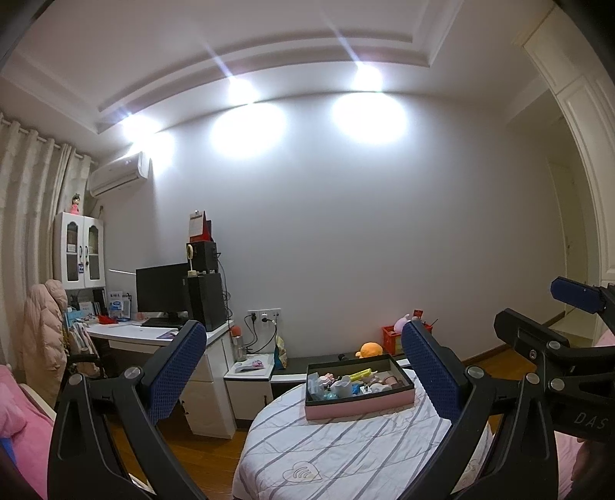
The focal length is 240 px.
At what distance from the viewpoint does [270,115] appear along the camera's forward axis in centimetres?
179.7

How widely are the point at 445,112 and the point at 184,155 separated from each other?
2.536 m

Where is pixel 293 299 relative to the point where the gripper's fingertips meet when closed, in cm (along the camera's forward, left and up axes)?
(156.2, 5.8, -30.4)

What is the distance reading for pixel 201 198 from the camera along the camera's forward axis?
1775 millimetres

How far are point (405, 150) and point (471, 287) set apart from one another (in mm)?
1286

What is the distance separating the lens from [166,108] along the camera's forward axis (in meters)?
1.563

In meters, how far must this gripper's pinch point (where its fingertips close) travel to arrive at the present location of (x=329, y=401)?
0.488

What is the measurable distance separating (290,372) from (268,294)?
1.919ft

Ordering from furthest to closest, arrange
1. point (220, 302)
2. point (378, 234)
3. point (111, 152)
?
point (111, 152)
point (378, 234)
point (220, 302)

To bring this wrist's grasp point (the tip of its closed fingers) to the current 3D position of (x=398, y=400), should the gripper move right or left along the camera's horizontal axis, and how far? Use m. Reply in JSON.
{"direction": "right", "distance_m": 0.244}

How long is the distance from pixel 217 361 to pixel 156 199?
1489 mm

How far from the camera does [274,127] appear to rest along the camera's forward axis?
178.4 cm

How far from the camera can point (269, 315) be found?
1687 mm

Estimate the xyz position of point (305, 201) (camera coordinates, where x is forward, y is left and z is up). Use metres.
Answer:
(1.728, -0.026, 0.378)

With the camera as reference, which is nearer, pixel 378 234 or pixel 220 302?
pixel 220 302

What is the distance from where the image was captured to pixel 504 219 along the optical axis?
163.3cm

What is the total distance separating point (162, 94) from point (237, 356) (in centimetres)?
222.1

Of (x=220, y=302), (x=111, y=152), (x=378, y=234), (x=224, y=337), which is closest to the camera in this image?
(x=224, y=337)

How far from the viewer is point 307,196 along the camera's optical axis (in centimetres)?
173.0

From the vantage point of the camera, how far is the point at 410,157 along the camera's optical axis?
1.714 m

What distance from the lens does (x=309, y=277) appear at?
1.696m

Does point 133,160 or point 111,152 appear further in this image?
point 111,152

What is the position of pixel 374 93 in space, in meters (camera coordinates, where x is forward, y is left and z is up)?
(1.768, -0.677, 1.481)

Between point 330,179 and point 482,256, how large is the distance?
148.7 centimetres

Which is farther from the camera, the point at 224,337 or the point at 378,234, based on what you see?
the point at 378,234

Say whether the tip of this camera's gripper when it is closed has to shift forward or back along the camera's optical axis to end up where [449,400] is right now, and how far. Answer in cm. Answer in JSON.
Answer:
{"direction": "back", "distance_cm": 6.6}

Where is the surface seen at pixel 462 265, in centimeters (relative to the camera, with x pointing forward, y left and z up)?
(164.3, -134.2, -10.5)
